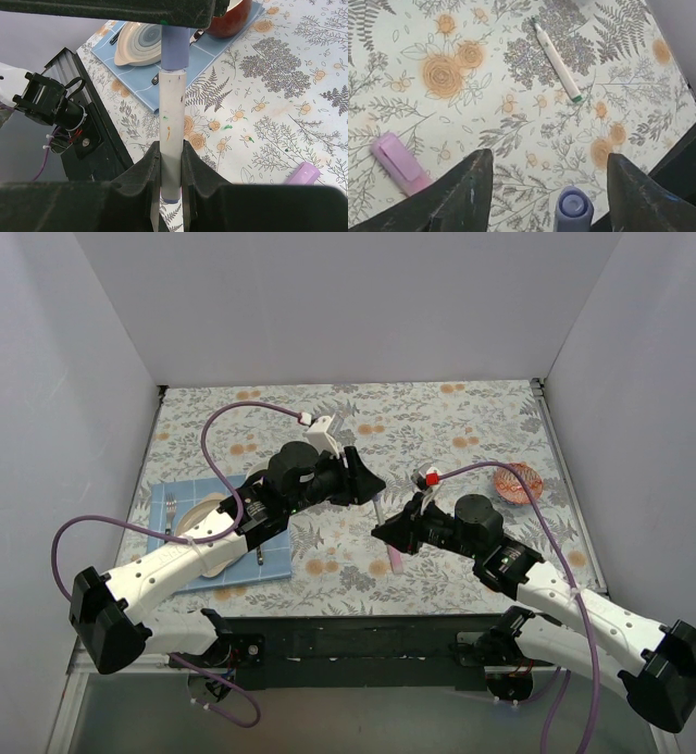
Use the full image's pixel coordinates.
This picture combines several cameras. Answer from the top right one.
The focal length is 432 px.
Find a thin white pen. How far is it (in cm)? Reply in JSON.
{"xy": [557, 62], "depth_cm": 51.1}
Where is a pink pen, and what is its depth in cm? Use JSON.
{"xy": [399, 163], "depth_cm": 36.0}
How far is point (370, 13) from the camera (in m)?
0.392
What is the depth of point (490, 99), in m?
0.451
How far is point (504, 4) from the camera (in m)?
0.491
